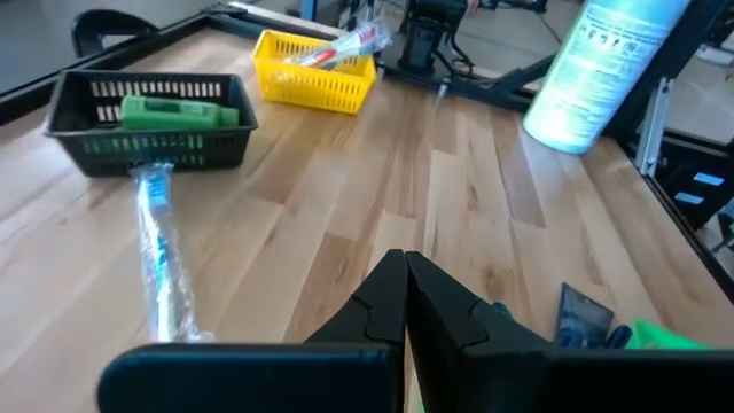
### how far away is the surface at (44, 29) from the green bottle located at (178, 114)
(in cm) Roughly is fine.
293 cm

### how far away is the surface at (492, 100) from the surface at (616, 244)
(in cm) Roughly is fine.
32 cm

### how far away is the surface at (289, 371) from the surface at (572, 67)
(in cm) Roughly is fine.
57 cm

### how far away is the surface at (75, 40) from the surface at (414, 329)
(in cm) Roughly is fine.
60 cm

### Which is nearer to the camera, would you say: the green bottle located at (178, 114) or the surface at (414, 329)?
the surface at (414, 329)

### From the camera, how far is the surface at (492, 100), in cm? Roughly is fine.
63 cm

